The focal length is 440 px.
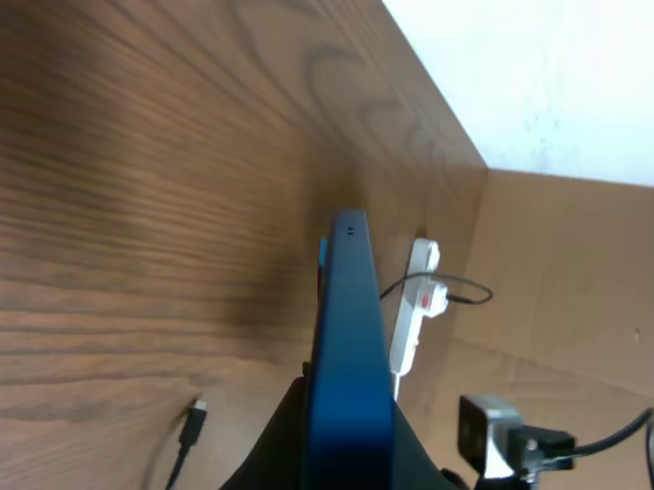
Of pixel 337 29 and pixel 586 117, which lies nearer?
pixel 337 29

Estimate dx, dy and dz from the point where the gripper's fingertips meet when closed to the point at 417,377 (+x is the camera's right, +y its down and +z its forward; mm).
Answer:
(172, 221, 748)

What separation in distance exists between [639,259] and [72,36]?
3.321ft

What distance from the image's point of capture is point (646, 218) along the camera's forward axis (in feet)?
2.84

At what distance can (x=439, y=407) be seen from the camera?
1.05 m

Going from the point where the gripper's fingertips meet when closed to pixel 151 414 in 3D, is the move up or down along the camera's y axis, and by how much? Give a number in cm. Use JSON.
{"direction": "down", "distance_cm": 7.1}

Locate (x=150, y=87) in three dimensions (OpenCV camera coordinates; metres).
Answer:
(-0.090, -0.081, 0.229)

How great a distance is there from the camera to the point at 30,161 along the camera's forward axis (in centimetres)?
18.7

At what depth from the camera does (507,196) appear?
101.2 centimetres

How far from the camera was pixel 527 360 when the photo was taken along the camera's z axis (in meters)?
0.96

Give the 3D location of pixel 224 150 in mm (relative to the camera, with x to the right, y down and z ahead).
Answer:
(-65, -60, 284)

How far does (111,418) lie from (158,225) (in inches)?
4.38

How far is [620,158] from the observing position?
74.3 cm

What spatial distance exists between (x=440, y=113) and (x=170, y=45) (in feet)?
1.62

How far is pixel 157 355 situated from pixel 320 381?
0.23m

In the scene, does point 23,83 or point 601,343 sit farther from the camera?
point 601,343

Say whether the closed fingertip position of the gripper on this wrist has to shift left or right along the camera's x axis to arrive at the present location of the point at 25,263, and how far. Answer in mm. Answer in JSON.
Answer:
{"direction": "left", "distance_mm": 133}

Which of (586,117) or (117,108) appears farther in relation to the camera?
(586,117)

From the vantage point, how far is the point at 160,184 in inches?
9.71

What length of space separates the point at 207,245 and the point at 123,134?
0.295 ft

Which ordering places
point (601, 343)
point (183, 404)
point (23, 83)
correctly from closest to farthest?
1. point (23, 83)
2. point (183, 404)
3. point (601, 343)

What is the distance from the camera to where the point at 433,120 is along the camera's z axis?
0.63 metres

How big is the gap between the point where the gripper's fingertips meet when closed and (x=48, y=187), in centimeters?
17.0

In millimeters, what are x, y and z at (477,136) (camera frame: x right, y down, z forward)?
(279, -200, 808)

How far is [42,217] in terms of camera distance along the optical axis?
0.20 m

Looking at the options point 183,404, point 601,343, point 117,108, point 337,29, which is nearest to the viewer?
point 117,108

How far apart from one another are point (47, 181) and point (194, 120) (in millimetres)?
89
